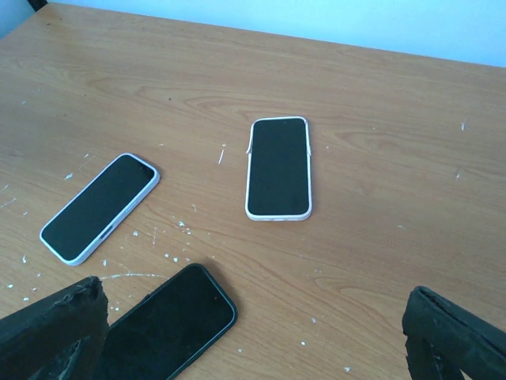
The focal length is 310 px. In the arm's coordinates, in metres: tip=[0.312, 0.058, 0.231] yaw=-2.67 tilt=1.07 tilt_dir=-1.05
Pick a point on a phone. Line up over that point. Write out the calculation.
Phone: pixel (74, 233)
Spot straight below the gripper: (282, 358)
Offset right in the image ≈ -0.239 m
Offset up in the image ≈ 0.132 m
Image right, in the arm's axes = (cos(yaw), sin(yaw)) = (cos(-2.67), sin(-2.67)) = (-0.891, -0.454)
Image up, in the arm's axes = (-sin(yaw), cos(yaw)) = (0.454, -0.891)
Move = offset right × image right + offset up × image up = -0.239 × (-0.891, -0.454) + 0.132 × (0.454, -0.891) = (0.273, -0.009) m
Goal = tip + move = (0.312, 0.058) + (0.273, -0.009) = (0.585, 0.049) m
Distance to move = √(0.273² + (-0.009)²) = 0.273 m
Lined up before the move (within 0.02 m)? 0.273 ≥ 0.02, so no
